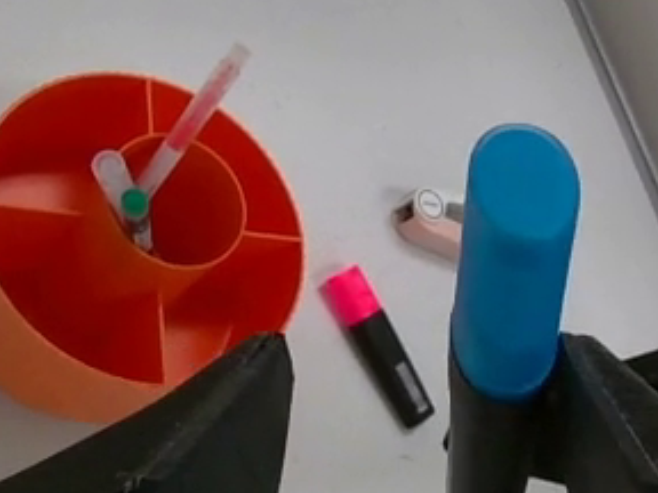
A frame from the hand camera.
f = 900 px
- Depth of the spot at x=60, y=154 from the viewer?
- It's roughly 0.435m from the lens.
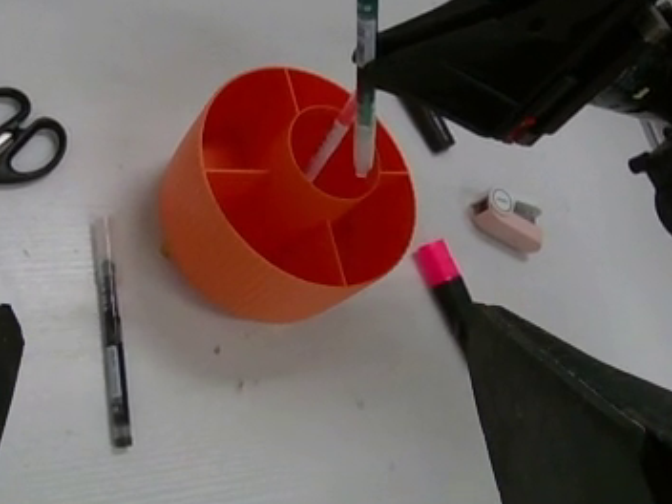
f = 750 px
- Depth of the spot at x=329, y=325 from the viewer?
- It's roughly 0.525m from the lens.
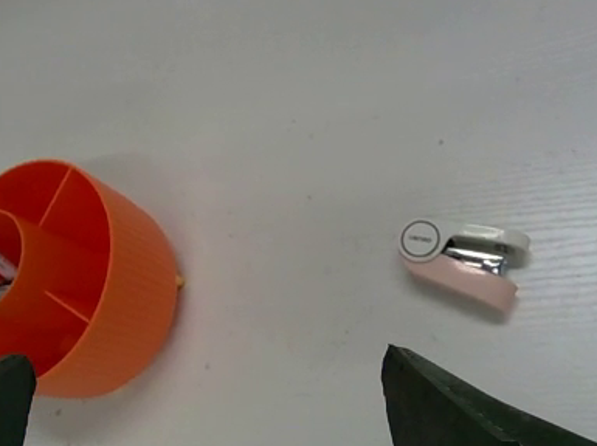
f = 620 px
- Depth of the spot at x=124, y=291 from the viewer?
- It's roughly 0.341m from the lens.
